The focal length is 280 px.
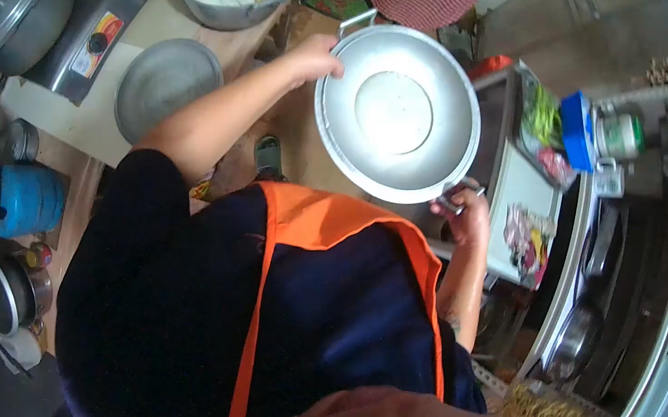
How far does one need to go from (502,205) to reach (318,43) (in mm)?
572

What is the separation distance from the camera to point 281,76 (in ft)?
1.019

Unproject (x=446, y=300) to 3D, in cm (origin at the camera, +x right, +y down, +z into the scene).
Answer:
(17.8, 14.2, 39.9)

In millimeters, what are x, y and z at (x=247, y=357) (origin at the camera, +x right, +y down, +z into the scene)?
(-47, 86, 140)

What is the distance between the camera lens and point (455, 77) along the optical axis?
0.394 m

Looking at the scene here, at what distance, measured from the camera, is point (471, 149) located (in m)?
0.417

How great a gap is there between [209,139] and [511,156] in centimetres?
69.2

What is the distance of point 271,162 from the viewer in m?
1.162

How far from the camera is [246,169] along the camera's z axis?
1.163 m

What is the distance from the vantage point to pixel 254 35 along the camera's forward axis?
569mm

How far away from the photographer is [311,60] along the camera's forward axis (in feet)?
1.032

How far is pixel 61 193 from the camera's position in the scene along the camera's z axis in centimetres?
51.3

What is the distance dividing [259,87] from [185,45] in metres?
0.368

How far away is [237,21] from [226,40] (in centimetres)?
5.5

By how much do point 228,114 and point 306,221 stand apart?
156mm

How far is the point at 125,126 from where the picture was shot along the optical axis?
49.6 centimetres

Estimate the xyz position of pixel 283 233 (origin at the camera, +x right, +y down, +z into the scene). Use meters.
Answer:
(-0.045, 0.022, 0.247)
